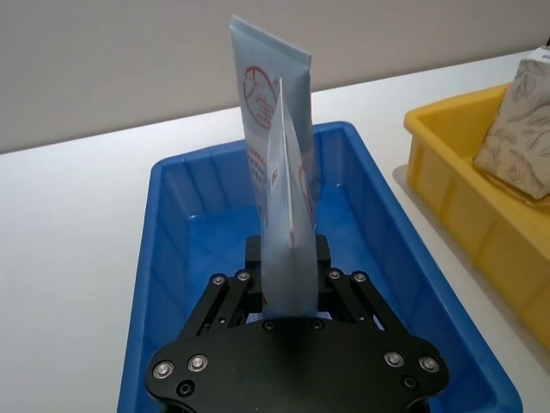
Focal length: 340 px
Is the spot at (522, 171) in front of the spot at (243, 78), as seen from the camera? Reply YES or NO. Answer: NO.
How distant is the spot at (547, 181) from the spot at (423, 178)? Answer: 3.7 inches.
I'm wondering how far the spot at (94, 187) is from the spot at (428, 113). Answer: 13.6 inches.
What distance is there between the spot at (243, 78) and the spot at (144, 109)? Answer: 10.9 inches.
